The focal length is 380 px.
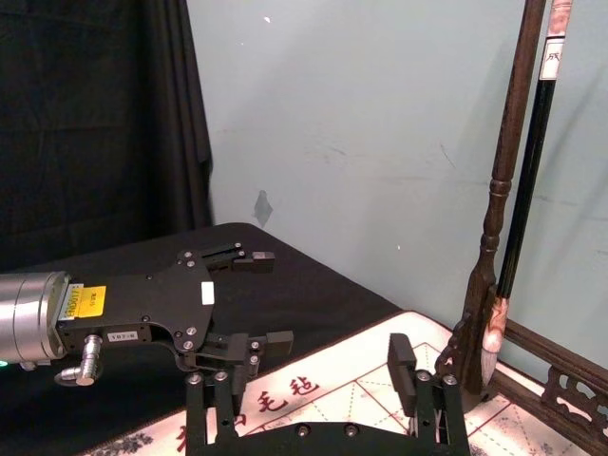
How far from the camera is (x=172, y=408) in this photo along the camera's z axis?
33.4 cm

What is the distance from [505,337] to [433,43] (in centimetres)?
29.5

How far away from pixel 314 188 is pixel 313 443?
19.87 inches

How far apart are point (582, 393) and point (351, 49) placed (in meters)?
0.42

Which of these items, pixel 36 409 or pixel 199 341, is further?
pixel 36 409

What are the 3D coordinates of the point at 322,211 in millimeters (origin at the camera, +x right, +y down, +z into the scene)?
(33, -26, 588)

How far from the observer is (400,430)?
0.31 m

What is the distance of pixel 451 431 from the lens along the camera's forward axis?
11.8 cm

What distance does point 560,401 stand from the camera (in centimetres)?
25.5

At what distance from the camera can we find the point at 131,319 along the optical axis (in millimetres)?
241

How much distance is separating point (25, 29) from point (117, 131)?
21.6 centimetres

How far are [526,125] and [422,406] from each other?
29.2cm

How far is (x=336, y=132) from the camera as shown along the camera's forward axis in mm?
524

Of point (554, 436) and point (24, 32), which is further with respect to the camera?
point (24, 32)

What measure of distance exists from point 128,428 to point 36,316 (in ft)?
0.49

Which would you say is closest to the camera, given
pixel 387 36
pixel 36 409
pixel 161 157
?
pixel 36 409

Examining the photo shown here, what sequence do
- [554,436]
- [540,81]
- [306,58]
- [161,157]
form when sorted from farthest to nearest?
1. [161,157]
2. [306,58]
3. [554,436]
4. [540,81]

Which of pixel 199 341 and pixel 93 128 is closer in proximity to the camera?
pixel 199 341

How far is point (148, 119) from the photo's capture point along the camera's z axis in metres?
0.81

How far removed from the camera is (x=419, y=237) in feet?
1.47

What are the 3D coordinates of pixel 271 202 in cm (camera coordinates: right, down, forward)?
(-5.6, -4.8, 70.2)

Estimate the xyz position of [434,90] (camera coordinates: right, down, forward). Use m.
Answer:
(0.142, -0.146, 0.395)

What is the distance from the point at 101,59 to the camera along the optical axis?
72.9cm
